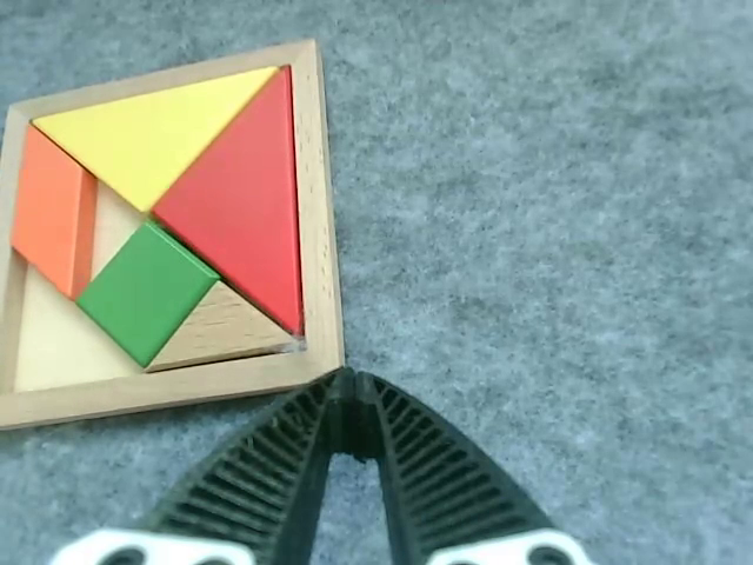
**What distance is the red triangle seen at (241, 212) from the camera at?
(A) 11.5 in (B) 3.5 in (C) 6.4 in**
C

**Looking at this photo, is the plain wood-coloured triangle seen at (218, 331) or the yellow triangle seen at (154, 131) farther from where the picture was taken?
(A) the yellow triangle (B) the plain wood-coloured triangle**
A

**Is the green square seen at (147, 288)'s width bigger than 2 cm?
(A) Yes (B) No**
A

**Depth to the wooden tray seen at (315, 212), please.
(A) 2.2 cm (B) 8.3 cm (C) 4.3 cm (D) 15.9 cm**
D

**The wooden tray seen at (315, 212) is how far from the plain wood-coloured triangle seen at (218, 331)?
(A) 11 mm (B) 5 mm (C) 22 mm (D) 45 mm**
D

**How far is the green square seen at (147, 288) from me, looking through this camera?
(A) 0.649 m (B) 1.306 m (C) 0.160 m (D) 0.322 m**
C

